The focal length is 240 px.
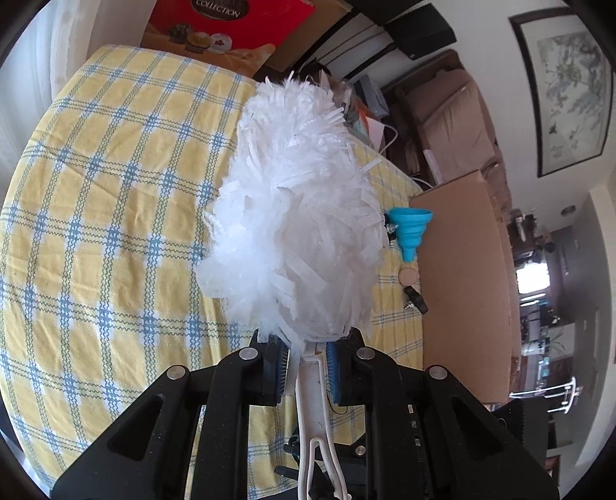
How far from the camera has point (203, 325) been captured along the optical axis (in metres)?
0.131

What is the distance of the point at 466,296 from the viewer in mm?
268

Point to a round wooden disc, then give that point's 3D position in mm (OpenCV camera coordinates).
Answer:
[409, 277], at (136, 39, 293)

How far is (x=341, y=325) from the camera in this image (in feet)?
0.293

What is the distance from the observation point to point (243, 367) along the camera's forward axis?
7.2 centimetres

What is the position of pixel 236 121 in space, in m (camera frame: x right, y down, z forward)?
(-0.060, -0.111, 0.180)

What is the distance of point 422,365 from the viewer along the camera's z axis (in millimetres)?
297

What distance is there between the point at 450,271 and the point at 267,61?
0.631m

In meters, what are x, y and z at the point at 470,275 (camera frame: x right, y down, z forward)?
(0.225, 0.037, 0.269)

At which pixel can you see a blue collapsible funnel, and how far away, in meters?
[410, 230], 0.279 meters

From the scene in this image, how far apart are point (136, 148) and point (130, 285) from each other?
0.304 feet

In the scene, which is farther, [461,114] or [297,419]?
[461,114]

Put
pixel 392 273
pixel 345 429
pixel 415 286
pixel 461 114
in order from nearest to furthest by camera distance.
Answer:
pixel 345 429 → pixel 392 273 → pixel 415 286 → pixel 461 114

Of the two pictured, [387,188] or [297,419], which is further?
[387,188]

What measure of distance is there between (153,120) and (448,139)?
3.317 ft

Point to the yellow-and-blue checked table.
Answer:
(96, 230)

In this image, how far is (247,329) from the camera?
5.87 inches

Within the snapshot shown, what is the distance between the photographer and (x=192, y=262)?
13.8cm

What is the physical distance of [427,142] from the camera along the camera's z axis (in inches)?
27.79

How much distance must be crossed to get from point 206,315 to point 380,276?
19.8 cm

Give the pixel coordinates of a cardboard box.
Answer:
(462,289)
